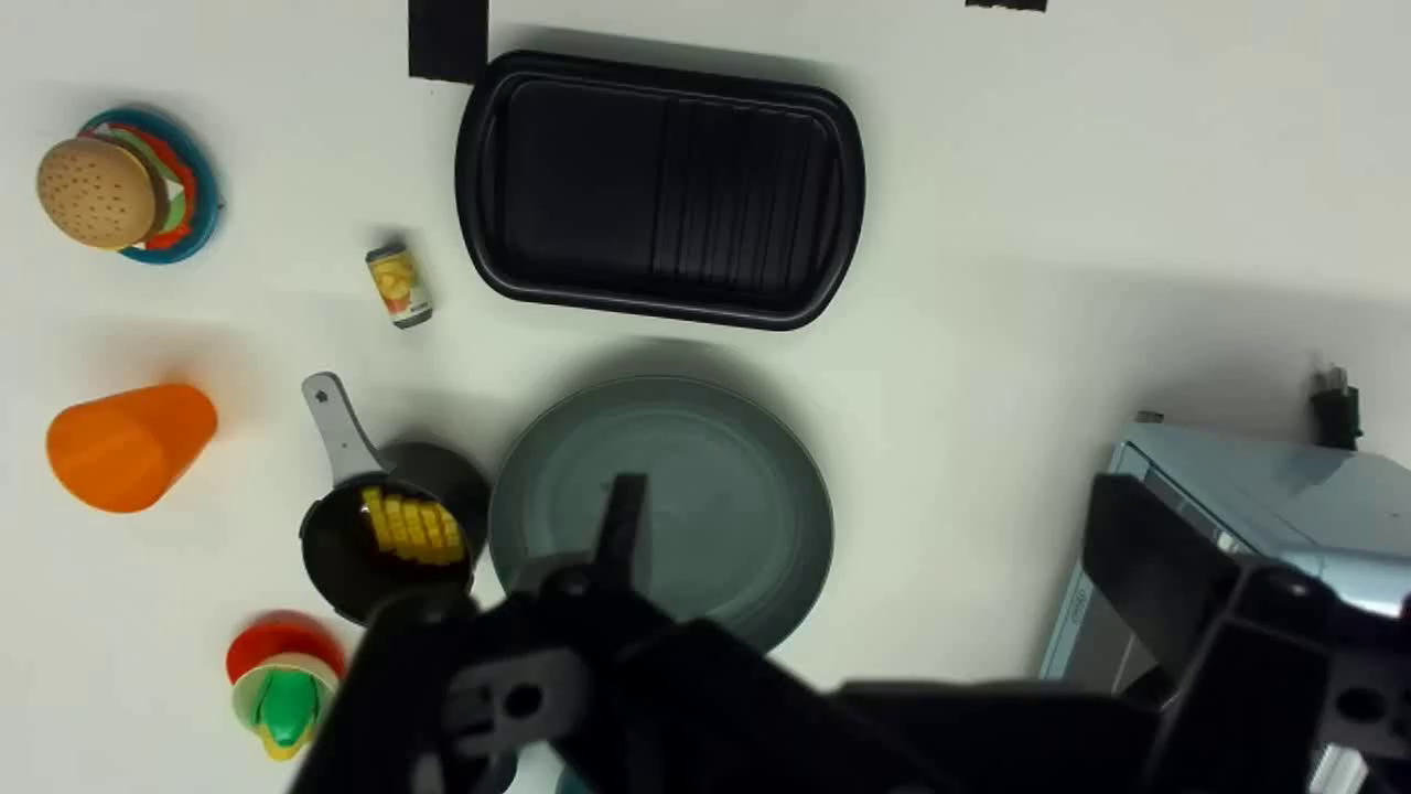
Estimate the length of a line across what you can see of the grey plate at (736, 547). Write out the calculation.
True span ≈ 23.7 cm
Edge pixels: (507, 462), (832, 539)
Apparent span = sqrt((832 - 507)^2 + (539 - 462)^2) = 334 px
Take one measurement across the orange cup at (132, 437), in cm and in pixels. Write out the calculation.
True span ≈ 7.7 cm
Edge pixels: (120, 392), (151, 504)
Apparent span = sqrt((151 - 120)^2 + (504 - 392)^2) = 116 px
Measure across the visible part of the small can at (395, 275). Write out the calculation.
True span ≈ 5.4 cm
Edge pixels: (382, 245), (416, 323)
Apparent span = sqrt((416 - 382)^2 + (323 - 245)^2) = 85 px
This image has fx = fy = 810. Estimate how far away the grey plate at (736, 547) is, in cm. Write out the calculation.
Distance = focal length * true span / apparent span = 810 * 23.7 / 334 = 57.5 cm
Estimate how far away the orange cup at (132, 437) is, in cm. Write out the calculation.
Distance = focal length * true span / apparent span = 810 * 7.7 / 116 = 53.8 cm
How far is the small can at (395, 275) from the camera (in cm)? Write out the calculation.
Distance = focal length * true span / apparent span = 810 * 5.4 / 85 = 51.5 cm
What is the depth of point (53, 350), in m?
0.582
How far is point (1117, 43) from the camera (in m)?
0.495
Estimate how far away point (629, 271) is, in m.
0.548
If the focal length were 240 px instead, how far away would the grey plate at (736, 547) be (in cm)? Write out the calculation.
Distance = focal length * true span / apparent span = 240 * 23.7 / 334 = 17.0 cm
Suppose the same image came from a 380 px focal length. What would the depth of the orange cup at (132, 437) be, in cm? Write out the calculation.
Distance = focal length * true span / apparent span = 380 * 7.7 / 116 = 25.2 cm
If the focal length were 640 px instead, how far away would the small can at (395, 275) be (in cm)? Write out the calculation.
Distance = focal length * true span / apparent span = 640 * 5.4 / 85 = 40.7 cm
